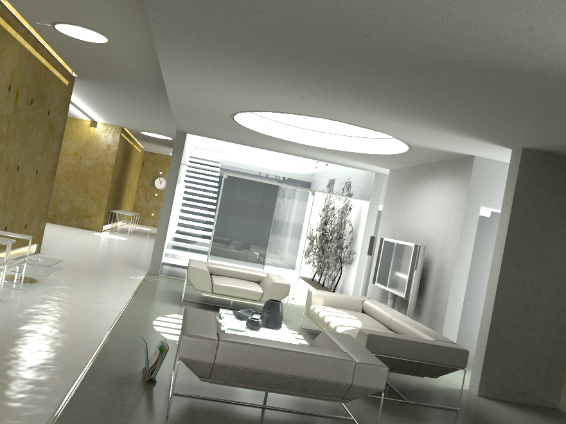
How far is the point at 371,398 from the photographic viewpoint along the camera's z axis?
526cm

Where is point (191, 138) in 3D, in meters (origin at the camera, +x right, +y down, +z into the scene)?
(-1.71, -1.38, 10.59)

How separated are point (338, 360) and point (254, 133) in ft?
18.0

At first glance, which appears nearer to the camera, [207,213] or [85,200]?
[207,213]

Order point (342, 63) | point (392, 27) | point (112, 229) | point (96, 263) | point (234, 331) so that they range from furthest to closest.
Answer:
point (112, 229)
point (96, 263)
point (234, 331)
point (342, 63)
point (392, 27)

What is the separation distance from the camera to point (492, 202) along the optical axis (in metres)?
7.26

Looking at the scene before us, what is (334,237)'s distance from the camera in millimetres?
12290

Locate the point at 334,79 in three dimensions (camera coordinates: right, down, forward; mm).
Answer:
(434, -1119, 4810)

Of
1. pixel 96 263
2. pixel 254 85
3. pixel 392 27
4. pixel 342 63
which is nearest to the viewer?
pixel 392 27

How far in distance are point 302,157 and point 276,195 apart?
0.89m

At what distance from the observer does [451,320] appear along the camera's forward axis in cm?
721

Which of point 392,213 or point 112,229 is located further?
point 112,229

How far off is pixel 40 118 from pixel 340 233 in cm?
676

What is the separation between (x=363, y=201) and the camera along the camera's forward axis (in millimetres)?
11517

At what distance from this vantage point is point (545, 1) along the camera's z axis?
2.70 meters

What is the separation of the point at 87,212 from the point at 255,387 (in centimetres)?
1435

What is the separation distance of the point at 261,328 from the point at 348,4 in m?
4.19

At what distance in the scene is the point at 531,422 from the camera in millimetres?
5539

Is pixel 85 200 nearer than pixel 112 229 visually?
Yes

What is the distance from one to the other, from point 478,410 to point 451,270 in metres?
2.06

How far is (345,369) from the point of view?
4.01 metres

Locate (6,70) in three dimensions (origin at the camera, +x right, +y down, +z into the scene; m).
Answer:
(-3.46, -1.78, 7.01)

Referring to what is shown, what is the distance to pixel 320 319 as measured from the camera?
6.99 meters
